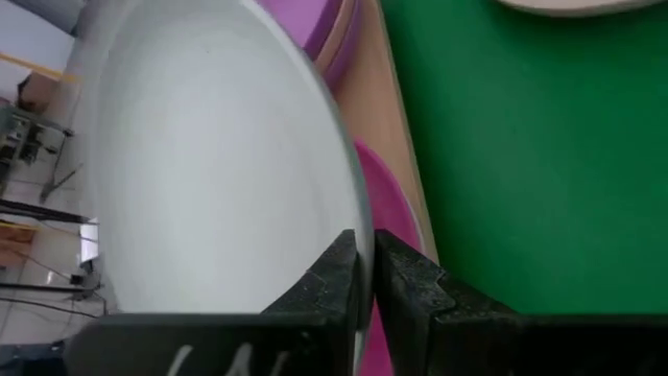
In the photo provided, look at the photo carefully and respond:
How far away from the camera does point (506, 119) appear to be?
0.699ft

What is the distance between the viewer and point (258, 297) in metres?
0.16

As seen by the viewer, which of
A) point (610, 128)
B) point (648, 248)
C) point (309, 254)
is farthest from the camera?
point (610, 128)

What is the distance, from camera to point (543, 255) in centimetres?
18.0

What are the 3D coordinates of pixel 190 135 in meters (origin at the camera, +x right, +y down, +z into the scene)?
(-0.074, -0.029, 0.171)

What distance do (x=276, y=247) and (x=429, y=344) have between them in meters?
0.10

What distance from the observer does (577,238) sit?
173mm

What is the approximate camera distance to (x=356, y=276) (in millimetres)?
80

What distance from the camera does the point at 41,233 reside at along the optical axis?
3.16 metres

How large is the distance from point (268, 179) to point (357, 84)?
11.9cm

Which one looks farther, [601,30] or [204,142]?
[601,30]

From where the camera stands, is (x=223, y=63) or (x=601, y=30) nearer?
(x=223, y=63)

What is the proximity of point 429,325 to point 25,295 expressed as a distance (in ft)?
12.82

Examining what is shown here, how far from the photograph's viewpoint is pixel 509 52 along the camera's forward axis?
0.738 feet

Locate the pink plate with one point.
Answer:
(388,198)

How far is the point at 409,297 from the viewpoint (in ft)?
0.23

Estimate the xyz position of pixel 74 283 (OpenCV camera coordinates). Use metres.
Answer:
(-1.901, 0.668, 2.427)

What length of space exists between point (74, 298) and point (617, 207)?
3068 millimetres
